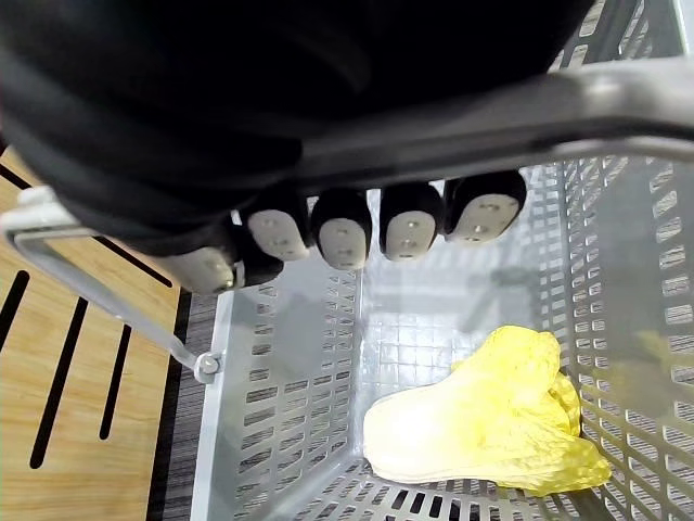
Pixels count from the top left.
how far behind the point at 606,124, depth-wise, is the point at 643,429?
0.132 meters
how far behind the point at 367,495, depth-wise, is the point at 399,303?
0.113 meters
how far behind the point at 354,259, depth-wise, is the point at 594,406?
0.152 meters
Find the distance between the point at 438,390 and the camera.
0.282 meters
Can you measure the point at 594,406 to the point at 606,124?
0.268 meters
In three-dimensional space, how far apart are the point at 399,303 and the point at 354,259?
0.275 meters
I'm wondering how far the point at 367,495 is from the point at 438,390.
0.099 meters
